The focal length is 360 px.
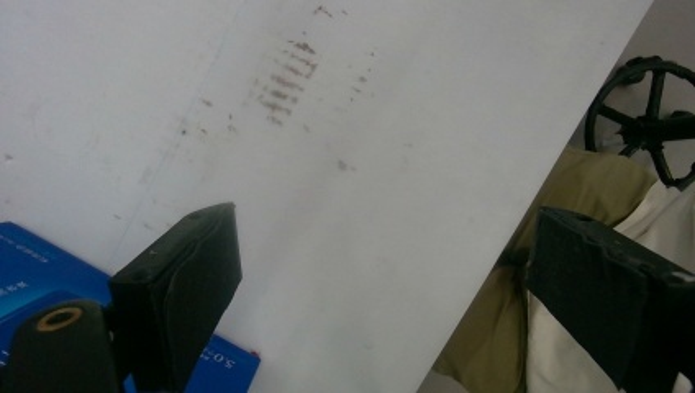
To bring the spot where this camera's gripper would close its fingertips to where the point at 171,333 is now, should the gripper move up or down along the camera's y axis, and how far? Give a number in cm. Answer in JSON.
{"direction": "down", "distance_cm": 1.8}

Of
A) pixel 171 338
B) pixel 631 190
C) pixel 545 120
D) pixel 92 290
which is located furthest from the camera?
pixel 631 190

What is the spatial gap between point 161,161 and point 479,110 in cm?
27.8

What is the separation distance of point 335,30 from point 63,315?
290mm

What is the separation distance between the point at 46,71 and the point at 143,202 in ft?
0.440

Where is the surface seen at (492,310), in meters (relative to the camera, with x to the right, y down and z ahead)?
(0.183, 0.144, 0.449)

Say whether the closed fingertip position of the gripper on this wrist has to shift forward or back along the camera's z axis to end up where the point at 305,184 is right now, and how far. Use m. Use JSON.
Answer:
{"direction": "forward", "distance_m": 0.195}

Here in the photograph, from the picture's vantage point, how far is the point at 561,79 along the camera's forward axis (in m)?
0.309

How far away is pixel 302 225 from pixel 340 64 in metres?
0.141

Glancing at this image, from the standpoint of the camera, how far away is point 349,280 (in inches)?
12.44

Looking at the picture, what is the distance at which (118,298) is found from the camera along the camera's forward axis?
62 mm

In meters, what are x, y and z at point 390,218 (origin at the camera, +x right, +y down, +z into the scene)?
(0.038, 0.019, 0.313)

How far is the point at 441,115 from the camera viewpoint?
1.011 feet

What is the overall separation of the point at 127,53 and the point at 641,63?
1.079 m

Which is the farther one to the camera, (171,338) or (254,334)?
(254,334)

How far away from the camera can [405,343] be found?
0.322 m

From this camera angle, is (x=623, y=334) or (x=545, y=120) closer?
(x=623, y=334)

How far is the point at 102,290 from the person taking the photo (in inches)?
11.20

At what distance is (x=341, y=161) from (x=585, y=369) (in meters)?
0.361

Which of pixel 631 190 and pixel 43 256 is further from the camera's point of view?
pixel 631 190

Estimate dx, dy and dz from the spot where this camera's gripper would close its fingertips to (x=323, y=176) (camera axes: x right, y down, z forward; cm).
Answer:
(-3.1, -2.6, 19.5)

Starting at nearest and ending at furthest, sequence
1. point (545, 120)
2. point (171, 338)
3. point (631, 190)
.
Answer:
point (171, 338), point (545, 120), point (631, 190)

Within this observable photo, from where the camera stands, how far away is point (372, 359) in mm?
322

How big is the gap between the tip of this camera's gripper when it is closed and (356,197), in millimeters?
198

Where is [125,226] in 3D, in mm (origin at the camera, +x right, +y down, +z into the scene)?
(-193, 26, 307)

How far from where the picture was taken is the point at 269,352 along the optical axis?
31.8 cm

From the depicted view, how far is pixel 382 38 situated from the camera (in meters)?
0.302
